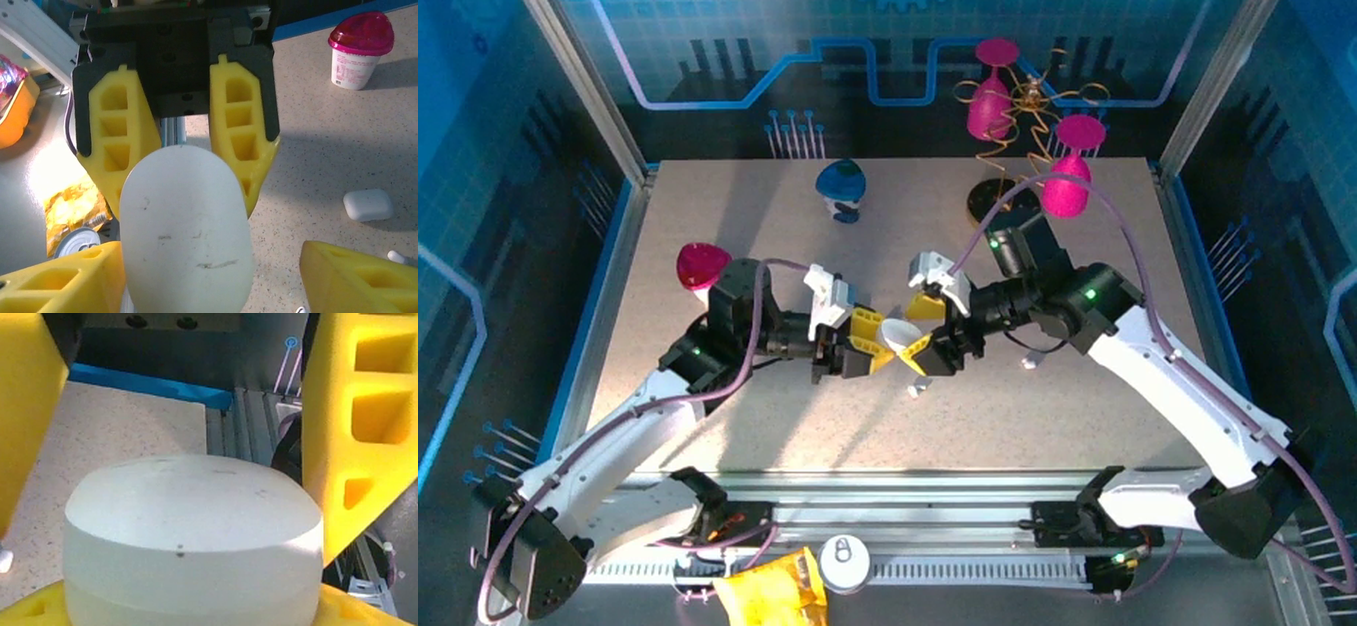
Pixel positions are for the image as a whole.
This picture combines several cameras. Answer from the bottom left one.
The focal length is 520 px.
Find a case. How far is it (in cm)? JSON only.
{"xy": [193, 578], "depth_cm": 6.3}
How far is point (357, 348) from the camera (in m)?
0.097
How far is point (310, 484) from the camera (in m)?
0.111
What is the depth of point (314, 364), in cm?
12.0
